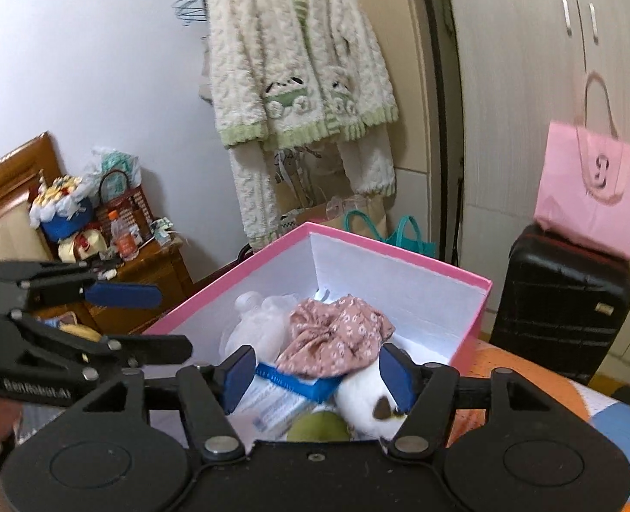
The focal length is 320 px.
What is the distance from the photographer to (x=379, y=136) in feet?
3.475

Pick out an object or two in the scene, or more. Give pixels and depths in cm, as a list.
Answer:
- cluttered wooden nightstand (149, 265): 95.9 cm
- box (390, 249): 28.4 cm
- floral fabric (336, 335): 24.6 cm
- black suitcase (558, 308): 59.7 cm
- fluffy cream garment (299, 87): 77.8 cm
- plush (368, 401): 20.8 cm

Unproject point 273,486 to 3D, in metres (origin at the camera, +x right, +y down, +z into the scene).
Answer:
(-0.007, 0.038, 0.043)

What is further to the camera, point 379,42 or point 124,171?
point 124,171

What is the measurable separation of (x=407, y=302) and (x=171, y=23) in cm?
141.1

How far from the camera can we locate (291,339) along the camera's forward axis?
271 mm

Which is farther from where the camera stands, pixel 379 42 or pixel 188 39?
pixel 188 39

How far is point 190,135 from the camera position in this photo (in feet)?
4.106

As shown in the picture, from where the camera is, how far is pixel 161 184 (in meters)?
1.244

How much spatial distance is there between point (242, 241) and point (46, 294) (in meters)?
1.471

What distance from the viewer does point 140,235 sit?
101.1cm

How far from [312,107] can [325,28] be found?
271mm

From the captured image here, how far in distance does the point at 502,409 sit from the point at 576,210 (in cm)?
75.8

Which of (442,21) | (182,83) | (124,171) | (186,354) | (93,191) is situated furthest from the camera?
(182,83)

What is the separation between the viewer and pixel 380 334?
0.244 m

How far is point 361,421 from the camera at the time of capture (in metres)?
0.211

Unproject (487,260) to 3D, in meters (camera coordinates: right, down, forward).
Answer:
(0.560, 0.008, 0.938)

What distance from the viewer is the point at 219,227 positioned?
1496 mm
